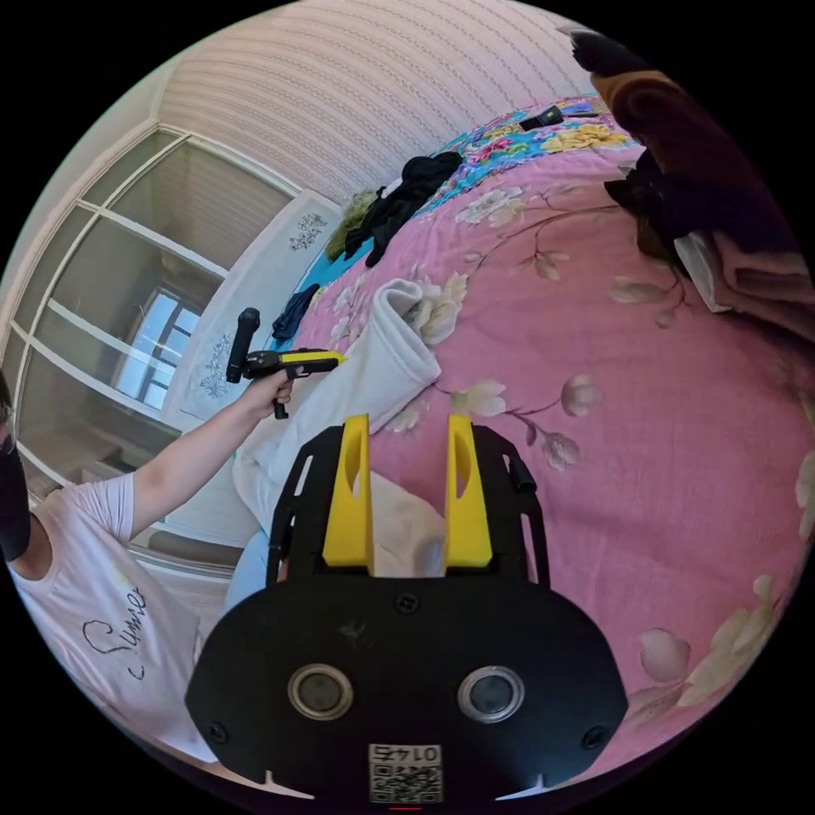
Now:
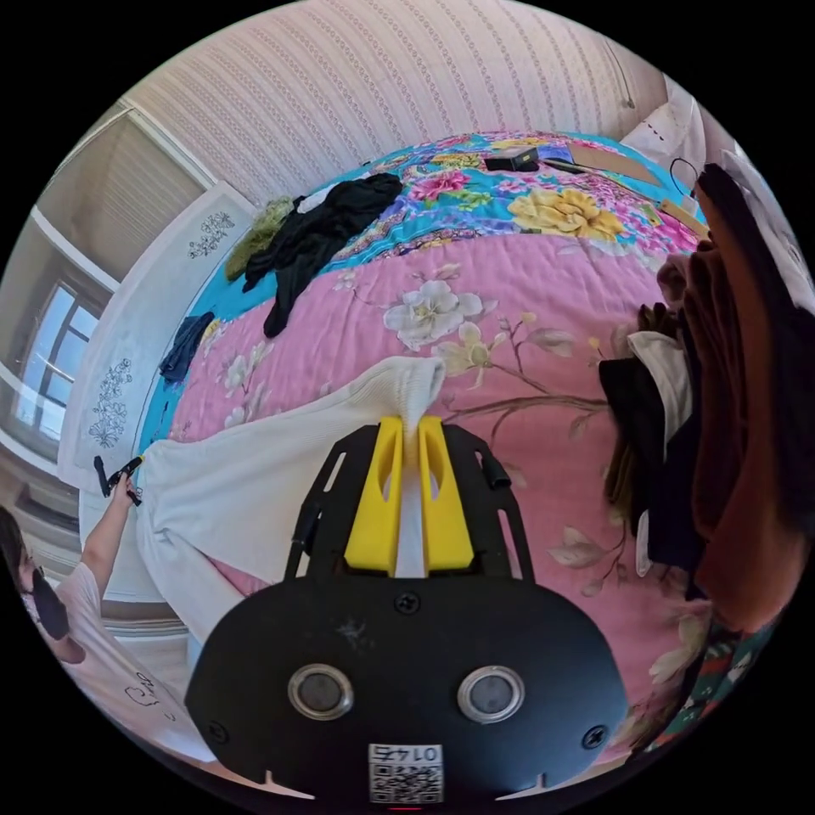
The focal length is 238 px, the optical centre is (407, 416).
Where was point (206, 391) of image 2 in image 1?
[316, 324]
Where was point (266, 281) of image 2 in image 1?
[364, 246]
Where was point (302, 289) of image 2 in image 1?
[395, 233]
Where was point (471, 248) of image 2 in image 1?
[514, 172]
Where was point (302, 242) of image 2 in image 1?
[390, 208]
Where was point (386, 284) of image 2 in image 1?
[456, 206]
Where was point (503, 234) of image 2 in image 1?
[536, 159]
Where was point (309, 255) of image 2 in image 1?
[397, 215]
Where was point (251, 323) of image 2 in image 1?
[355, 269]
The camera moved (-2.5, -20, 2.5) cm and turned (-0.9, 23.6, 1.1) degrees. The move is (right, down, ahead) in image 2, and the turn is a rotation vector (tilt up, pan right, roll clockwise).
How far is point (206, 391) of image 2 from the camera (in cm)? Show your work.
Same point in image 1: (316, 324)
Lens distortion: too large to triangulate
Estimated depth ≈ 42.3 cm
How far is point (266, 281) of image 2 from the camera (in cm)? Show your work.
Same point in image 1: (364, 246)
Lens distortion: too large to triangulate
Estimated depth ≈ 49.9 cm
